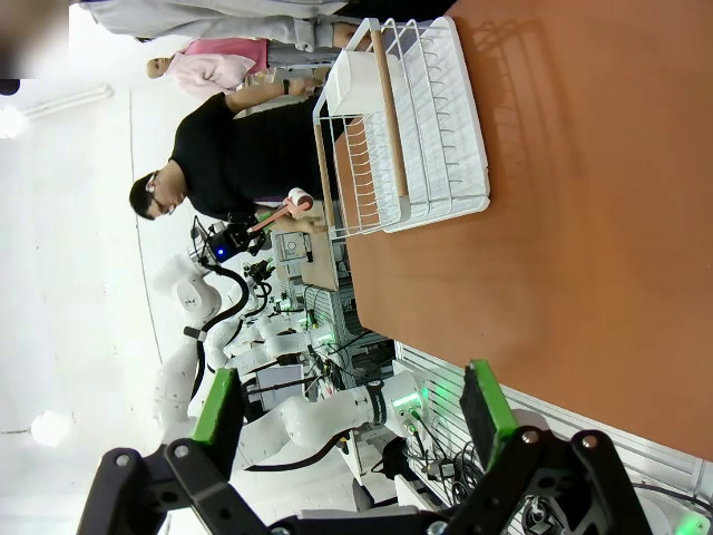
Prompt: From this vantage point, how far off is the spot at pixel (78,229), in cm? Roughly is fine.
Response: Maybe 299 cm.

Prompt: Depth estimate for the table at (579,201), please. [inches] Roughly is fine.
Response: The depth is 16 in.

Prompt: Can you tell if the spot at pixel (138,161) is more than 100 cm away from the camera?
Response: yes

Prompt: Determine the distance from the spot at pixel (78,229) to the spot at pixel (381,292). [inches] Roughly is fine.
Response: 126 in

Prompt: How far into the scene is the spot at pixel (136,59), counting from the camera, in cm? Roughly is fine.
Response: Depth: 287 cm.

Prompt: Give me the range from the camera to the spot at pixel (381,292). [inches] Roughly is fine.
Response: The spot at pixel (381,292) sits about 44 in away.

